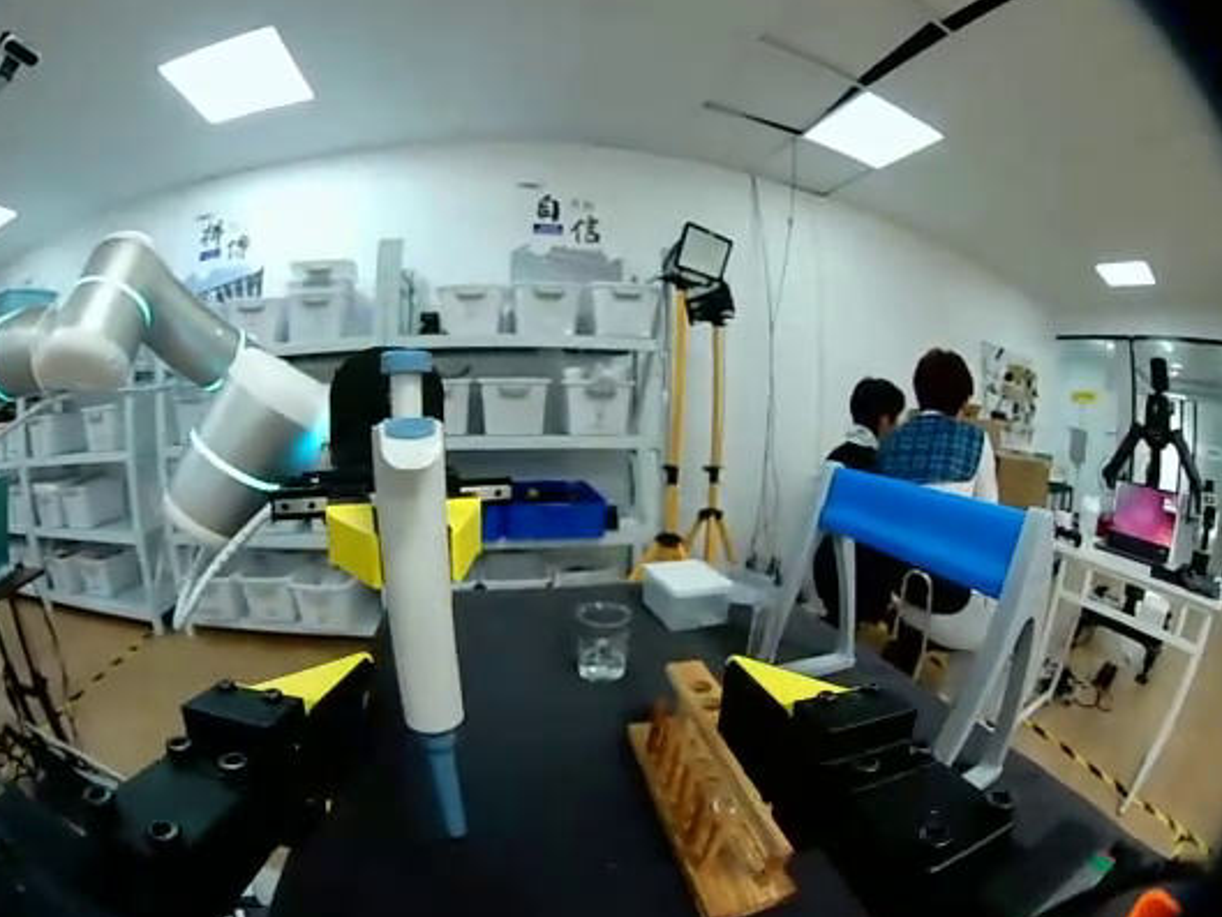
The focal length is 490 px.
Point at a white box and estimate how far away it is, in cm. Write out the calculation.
Location: (513, 403)
Opposite edges: (483, 406), (544, 406)
Apparent size = 544 − 483 = 61 px
Physical size ≈ 24.5 cm
Depth = focal length × physical size / apparent size = 490 × 24.5 / 61 = 196.8 cm
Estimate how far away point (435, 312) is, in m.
2.078
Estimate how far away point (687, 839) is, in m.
0.285
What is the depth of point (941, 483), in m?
1.024
